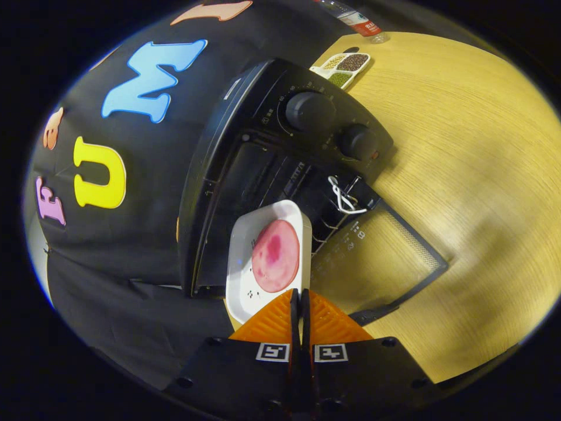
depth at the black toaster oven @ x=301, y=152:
14.5 cm
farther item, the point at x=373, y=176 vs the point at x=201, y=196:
the point at x=373, y=176
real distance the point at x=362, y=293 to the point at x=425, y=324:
10.0 cm
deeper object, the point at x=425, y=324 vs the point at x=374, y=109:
the point at x=374, y=109
